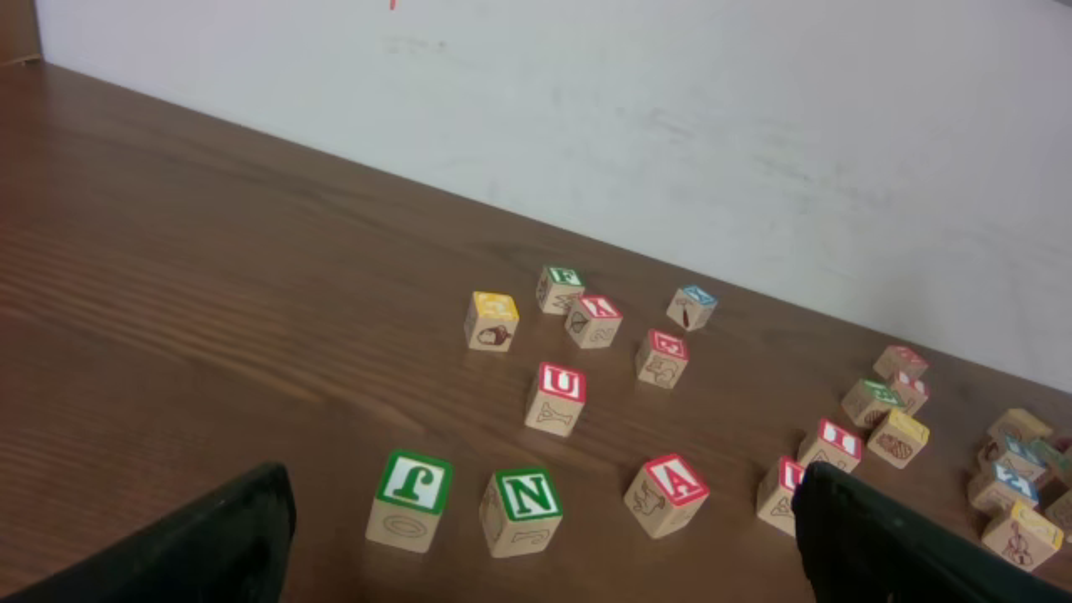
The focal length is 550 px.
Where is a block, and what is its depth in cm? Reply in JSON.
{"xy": [414, 484], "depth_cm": 25.0}
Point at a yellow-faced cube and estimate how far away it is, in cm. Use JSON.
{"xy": [493, 317], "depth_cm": 38.4}
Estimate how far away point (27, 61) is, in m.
0.56
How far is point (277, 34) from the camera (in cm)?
54.7
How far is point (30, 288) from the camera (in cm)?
31.5
